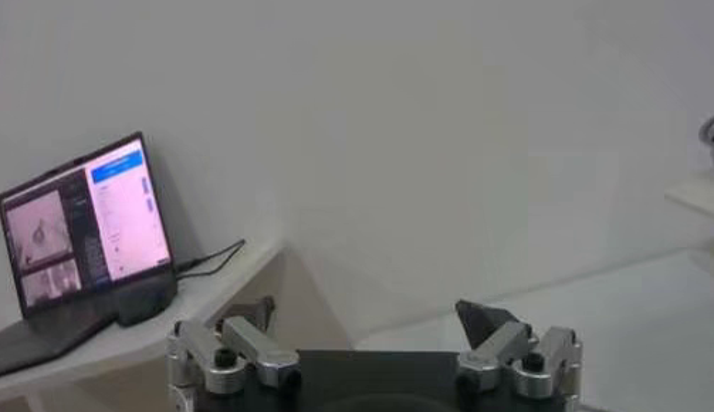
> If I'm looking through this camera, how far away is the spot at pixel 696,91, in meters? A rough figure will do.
Along the camera's viewing axis, the spot at pixel 696,91 is 0.61 meters out.
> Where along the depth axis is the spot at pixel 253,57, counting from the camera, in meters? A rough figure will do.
The distance from the camera to the spot at pixel 253,57 is 0.71 meters.
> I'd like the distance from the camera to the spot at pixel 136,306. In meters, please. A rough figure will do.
The camera depth at the spot at pixel 136,306 is 0.57 meters.
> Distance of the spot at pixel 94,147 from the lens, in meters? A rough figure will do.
The z-distance from the camera to the spot at pixel 94,147 is 0.80 meters.
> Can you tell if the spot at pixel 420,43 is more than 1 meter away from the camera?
no
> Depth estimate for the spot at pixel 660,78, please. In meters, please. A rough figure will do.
The estimated depth of the spot at pixel 660,78 from the camera is 0.62 meters.
